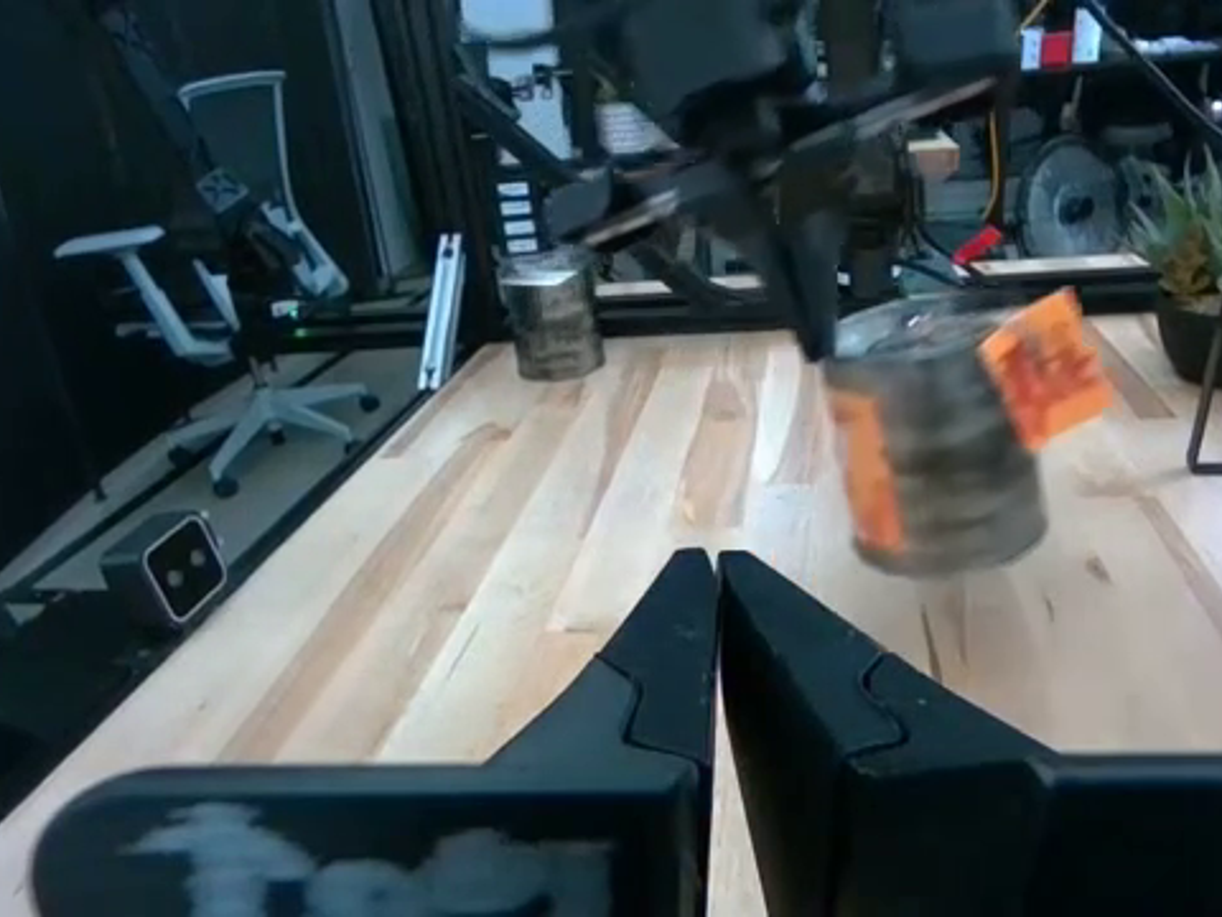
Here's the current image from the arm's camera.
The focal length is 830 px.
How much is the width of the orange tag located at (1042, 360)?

Something like 3.8 centimeters.

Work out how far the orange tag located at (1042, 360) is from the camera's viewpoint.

That's 29.1 centimeters.

